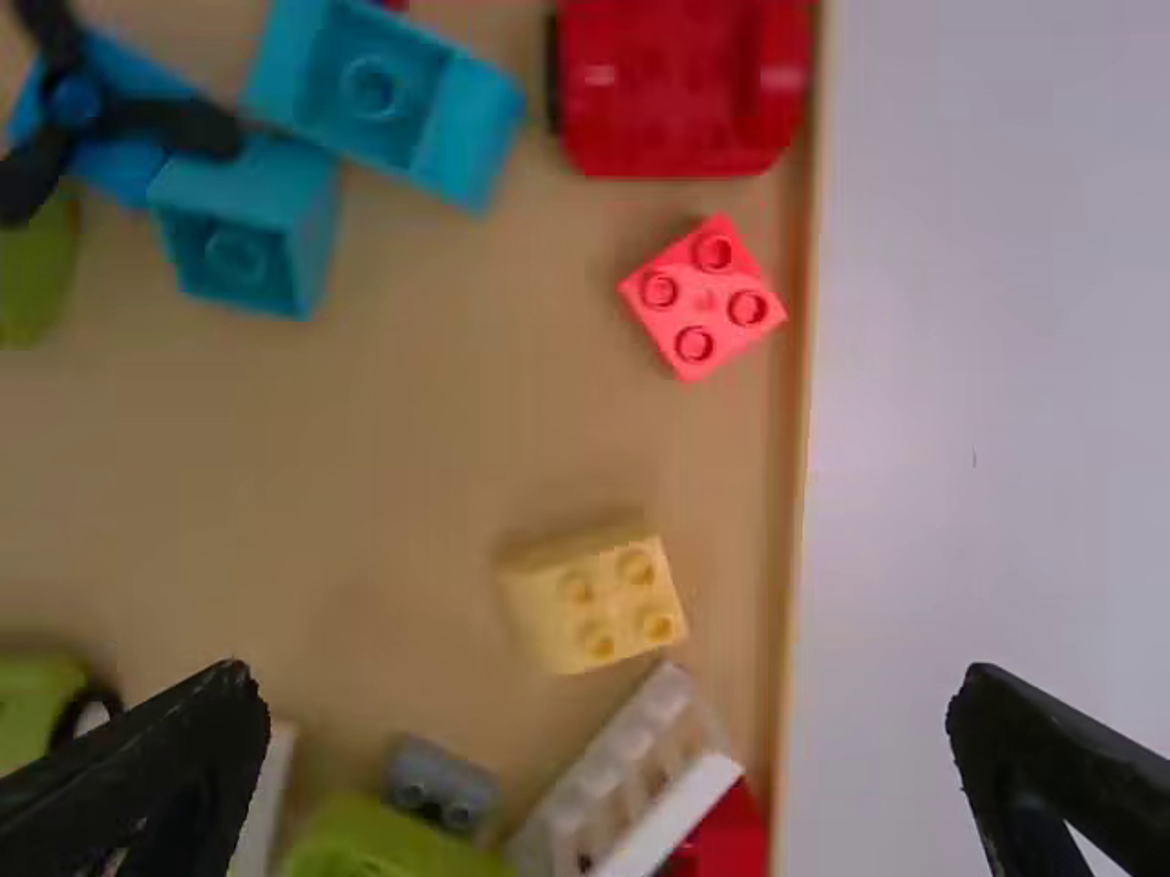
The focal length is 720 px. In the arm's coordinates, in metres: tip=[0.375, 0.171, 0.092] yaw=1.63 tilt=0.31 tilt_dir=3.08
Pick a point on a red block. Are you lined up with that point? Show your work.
Red block: pixel (706, 296)
Spot straight below the gripper: (588, 505)
Error right in the picture: about 0.030 m
Error up in the picture: about 0.058 m
Picture right, in the arm's axes = (cos(yaw), sin(yaw)) = (cos(1.63), sin(1.63)) = (-0.059, 0.998)
Picture up, in the arm's axes = (-sin(yaw), cos(yaw)) = (-0.998, -0.059)
Move = error right * picture right + error up * picture up = 0.030 * (-0.059, 0.998) + 0.058 * (-0.998, -0.059) = (-0.060, 0.027) m
New position = tip + move = (0.375, 0.171) + (-0.060, 0.027) = (0.315, 0.198) m
Distance to move = sqrt((-0.060)^2 + 0.027^2) = 0.066 m
Lined up (within 0.02 m)? 0.066 >= 0.02, so no
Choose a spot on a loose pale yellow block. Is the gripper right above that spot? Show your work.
Loose pale yellow block: pixel (596, 598)
Spot straight below the gripper: (588, 505)
Error right in the picture: about 0.002 m
Error up in the picture: about -0.022 m
Picture right, in the arm's axes = (cos(yaw), sin(yaw)) = (cos(1.63), sin(1.63)) = (-0.059, 0.998)
Picture up, in the arm's axes = (-sin(yaw), cos(yaw)) = (-0.998, -0.059)
Move = error right * picture right + error up * picture up = 0.002 * (-0.059, 0.998) + (-0.022) * (-0.998, -0.059) = (0.022, 0.003) m
New position = tip + move = (0.375, 0.171) + (0.022, 0.003) = (0.397, 0.174) m
Distance to move = sqrt(0.022^2 + 0.003^2) = 0.022 m
Lined up (within 0.02 m)? 0.022 >= 0.02, so no
